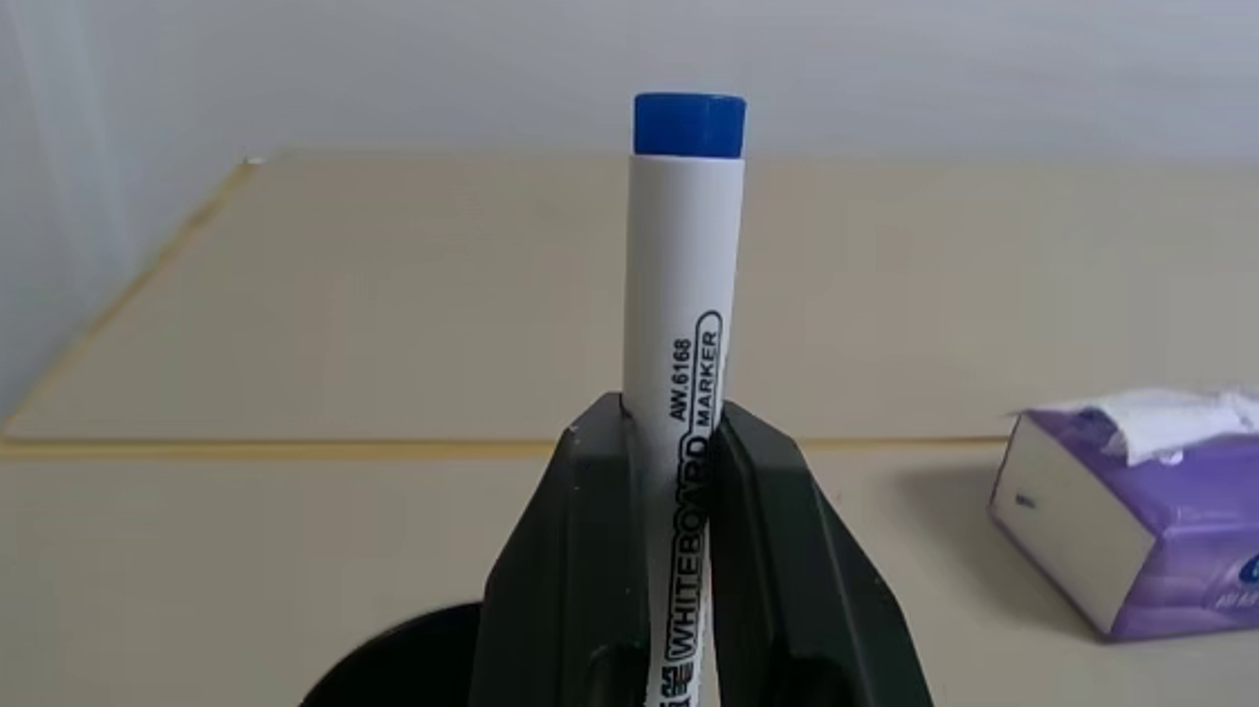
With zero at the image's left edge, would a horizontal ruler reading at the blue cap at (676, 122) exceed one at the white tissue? no
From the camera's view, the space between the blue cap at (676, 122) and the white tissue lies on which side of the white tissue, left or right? left
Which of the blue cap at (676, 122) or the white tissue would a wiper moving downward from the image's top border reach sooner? the blue cap
